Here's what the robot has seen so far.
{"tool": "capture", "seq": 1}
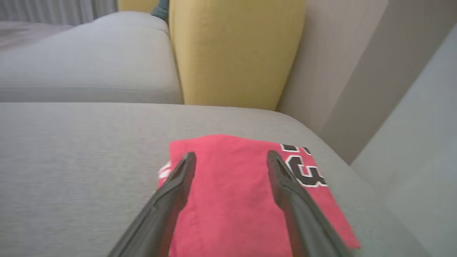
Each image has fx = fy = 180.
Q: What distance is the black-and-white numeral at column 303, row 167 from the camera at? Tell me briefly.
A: It's about 22.7 cm away.
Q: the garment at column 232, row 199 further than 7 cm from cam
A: yes
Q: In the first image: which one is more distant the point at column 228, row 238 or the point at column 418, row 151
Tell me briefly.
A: The point at column 418, row 151.
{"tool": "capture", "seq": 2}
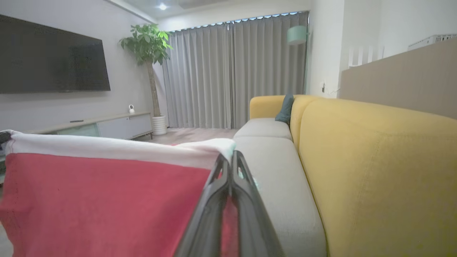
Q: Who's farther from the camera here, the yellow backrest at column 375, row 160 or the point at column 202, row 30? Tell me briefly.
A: The point at column 202, row 30 lies farther out.
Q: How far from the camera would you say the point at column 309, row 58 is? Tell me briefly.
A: The depth is 294.5 cm.
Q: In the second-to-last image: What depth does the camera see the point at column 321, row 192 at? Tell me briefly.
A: 21.5 cm.
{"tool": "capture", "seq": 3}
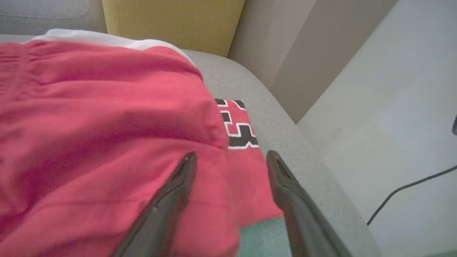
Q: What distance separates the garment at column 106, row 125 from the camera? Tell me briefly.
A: Looks like 7.9 cm.
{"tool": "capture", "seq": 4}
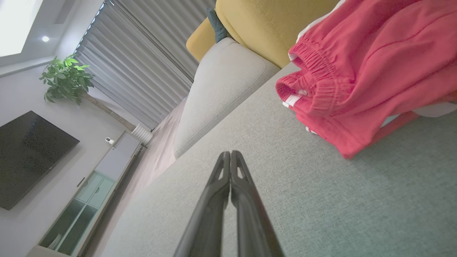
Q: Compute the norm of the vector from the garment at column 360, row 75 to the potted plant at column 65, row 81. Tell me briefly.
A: Estimated: 395.4 cm.
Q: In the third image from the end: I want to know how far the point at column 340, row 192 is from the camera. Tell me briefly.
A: Around 48.1 cm.
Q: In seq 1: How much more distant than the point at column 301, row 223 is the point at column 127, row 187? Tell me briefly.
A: Close to 12.8 cm.
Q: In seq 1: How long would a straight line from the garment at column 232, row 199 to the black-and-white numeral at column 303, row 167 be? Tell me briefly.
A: That's roughly 12.1 cm.
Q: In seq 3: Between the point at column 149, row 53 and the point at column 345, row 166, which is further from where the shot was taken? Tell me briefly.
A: The point at column 345, row 166 is farther.
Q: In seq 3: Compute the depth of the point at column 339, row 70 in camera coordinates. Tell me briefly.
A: It's 51.2 cm away.
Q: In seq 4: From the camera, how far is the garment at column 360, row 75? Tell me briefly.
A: Estimated at 14.0 cm.
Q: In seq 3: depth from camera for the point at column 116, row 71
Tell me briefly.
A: 10.4 cm.
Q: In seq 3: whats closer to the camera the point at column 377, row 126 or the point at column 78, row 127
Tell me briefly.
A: The point at column 78, row 127 is nearer.
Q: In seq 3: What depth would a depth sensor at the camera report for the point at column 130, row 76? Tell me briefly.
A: 10.9 cm from the camera.
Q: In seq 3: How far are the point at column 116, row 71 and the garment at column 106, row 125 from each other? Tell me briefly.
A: The distance is about 4.5 cm.
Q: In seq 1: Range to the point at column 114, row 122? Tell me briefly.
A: Its depth is about 28.1 cm.
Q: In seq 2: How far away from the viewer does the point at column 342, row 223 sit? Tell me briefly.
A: It's about 47.1 cm away.
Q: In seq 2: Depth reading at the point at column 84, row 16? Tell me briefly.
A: 226.4 cm.
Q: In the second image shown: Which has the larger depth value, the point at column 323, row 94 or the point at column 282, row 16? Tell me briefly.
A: The point at column 282, row 16 is more distant.
